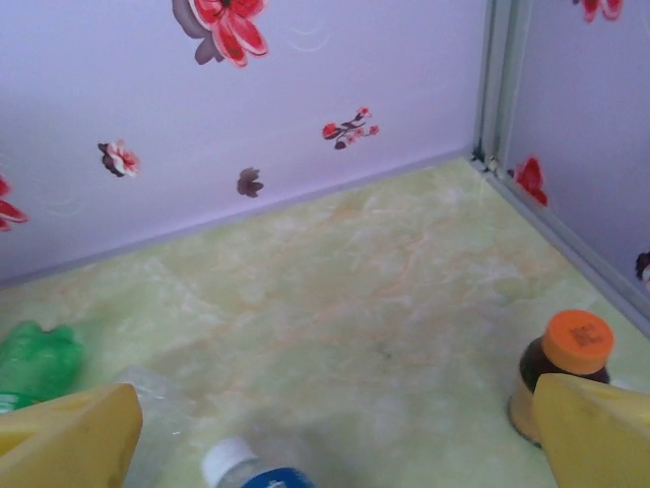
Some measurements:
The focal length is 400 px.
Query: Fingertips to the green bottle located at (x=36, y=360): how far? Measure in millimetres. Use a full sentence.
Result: The green bottle located at (x=36, y=360) sits 320 mm from the gripper's fingertips.
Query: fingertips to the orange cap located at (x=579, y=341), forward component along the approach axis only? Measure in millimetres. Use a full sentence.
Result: To be level with the orange cap located at (x=579, y=341), the gripper must still advance 84 mm.
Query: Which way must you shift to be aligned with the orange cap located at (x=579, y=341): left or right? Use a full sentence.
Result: For alignment with the orange cap located at (x=579, y=341), the direction of travel is right.
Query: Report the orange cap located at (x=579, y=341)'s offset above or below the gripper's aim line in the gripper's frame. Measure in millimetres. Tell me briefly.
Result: Move 50 mm down.
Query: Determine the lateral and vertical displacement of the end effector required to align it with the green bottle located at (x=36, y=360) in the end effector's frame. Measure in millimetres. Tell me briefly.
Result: Shift 231 mm to the left and 139 mm down.
